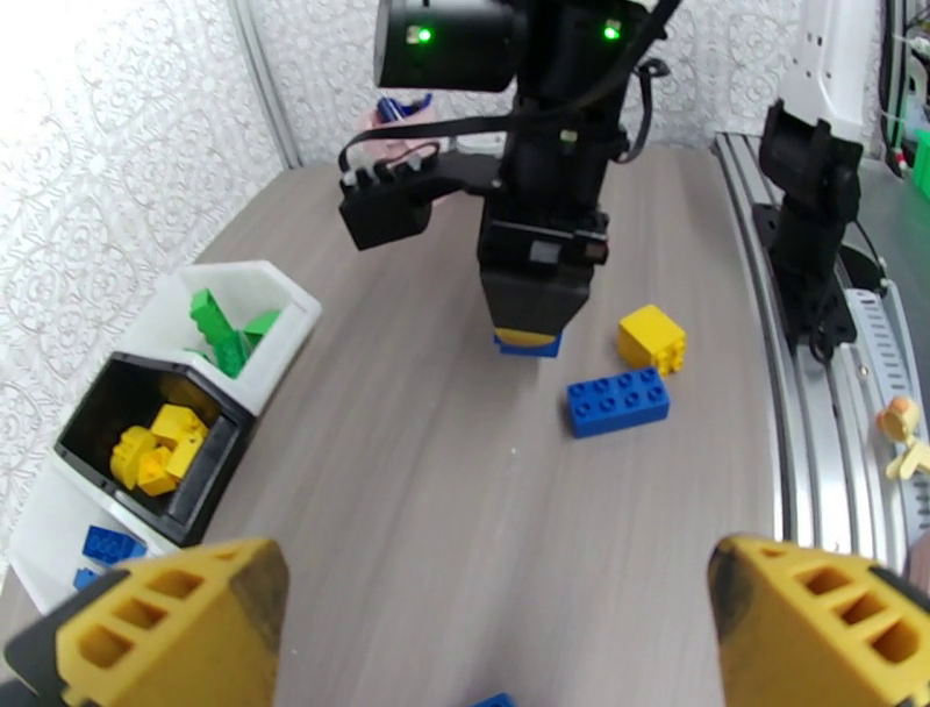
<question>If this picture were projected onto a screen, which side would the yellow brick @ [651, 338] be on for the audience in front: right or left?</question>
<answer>right</answer>
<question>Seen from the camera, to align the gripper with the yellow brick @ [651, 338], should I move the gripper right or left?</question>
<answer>right</answer>
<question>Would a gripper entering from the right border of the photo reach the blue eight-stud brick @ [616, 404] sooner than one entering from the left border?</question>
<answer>yes</answer>
